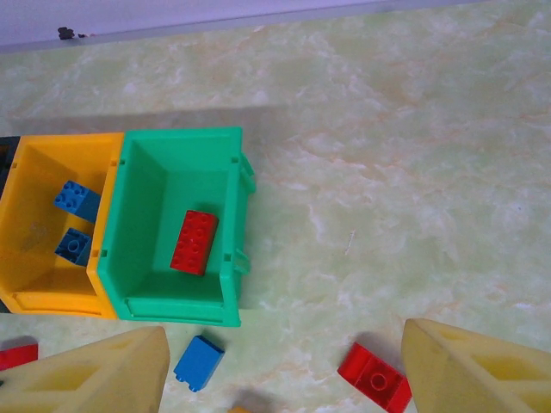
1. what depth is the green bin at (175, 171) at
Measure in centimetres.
39.5 centimetres
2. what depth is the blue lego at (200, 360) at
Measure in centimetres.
31.6 centimetres
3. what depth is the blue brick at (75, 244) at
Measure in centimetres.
37.1 centimetres
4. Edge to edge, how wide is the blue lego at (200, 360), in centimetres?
3.4 centimetres
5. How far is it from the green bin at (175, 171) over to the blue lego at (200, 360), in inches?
8.2 inches
